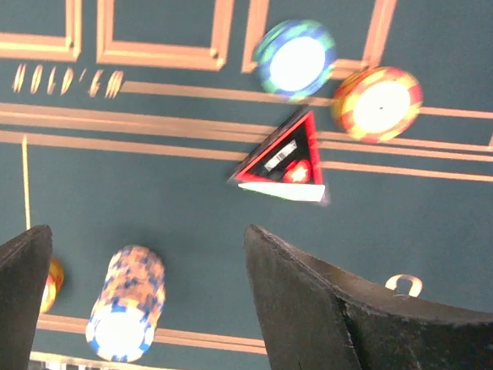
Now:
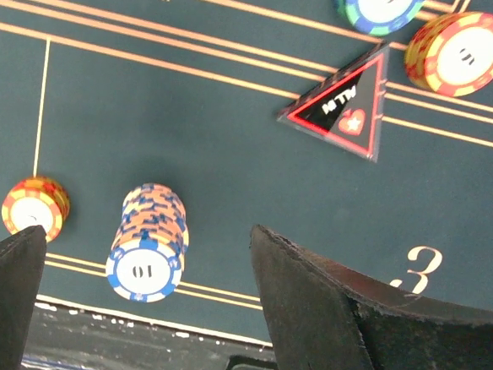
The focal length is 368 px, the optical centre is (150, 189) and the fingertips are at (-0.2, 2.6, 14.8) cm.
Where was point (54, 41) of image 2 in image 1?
[29, 138]
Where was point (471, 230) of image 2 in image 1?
[441, 253]
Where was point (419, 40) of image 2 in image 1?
[338, 97]
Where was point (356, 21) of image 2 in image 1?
[275, 92]
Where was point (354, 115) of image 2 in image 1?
[299, 165]
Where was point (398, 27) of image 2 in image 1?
[315, 89]
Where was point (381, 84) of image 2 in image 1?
[313, 137]
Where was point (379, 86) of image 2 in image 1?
[312, 140]
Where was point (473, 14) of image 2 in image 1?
[378, 71]
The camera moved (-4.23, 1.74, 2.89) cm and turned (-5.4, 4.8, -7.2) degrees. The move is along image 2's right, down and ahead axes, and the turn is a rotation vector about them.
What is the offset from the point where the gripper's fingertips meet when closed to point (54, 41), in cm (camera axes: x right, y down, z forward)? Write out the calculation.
Match in image 1: (29, 138)
Lens distortion: small
With the camera's turn undone = (29, 138) rotated by (5.4, -4.8, 7.2) degrees = (1, 82)
Disparity in x = 1 - 54 = -53 px
Pixels from centre = 1 - 150 = -149 px
Depth = (focal length · move right - pixels from centre · move ahead) / disparity = (368 · (-4.23) - (-149) · 2.89) / (-53) = (-1556.64 - (-430.61)) / (-53) = -1126.03 / (-53) = 21.2 cm
Right of the camera = (x - centre x) · depth / focal length = (54 - 150) · 21.2 / 368 = -5.5 cm
Down from the camera = (y - centre y) · depth / focal length = (41 - 189) · 21.2 / 368 = -8.5 cm
From the fingertips = (right, down, depth) - fingertips = (-5.5, -8.5, 21.2) - (-0.2, 2.6, 14.8) = (-5.3, -11.1, 6.4) cm
Is that point where the fingertips would close? no
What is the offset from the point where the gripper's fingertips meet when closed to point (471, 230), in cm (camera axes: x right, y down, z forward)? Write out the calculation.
Match in image 1: (441, 253)
Lens distortion: small
With the camera's turn undone = (441, 253) rotated by (5.4, -4.8, 7.2) degrees = (383, 247)
Disparity in x = 383 - 471 = -88 px
Pixels from centre = 383 - 150 = 233 px
Depth = (focal length · move right - pixels from centre · move ahead) / disparity = (368 · (-4.23) - 233 · 2.89) / (-88) = (-1556.64 - 673.37) / (-88) = -2230.01 / (-88) = 25.3 cm
Right of the camera ≈ 22.4 cm
Down from the camera ≈ 2.9 cm
From the fingertips = (right, down, depth) - fingertips = (22.4, 2.9, 25.3) - (-0.2, 2.6, 14.8) = (22.6, 0.3, 10.5) cm
Is that point where the fingertips would close? no
